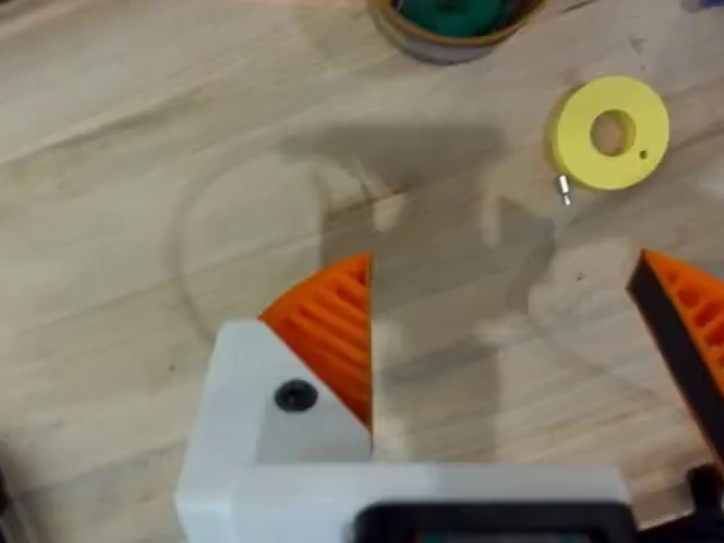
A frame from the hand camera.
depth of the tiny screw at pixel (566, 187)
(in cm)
46.2 cm.
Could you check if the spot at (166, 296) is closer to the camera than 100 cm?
Yep.
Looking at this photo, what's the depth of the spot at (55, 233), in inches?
18.8 in.
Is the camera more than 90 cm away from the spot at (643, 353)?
Nope.
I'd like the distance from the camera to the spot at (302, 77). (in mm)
472 mm.
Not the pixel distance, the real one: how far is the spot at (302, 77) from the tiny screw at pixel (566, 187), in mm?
243 mm.
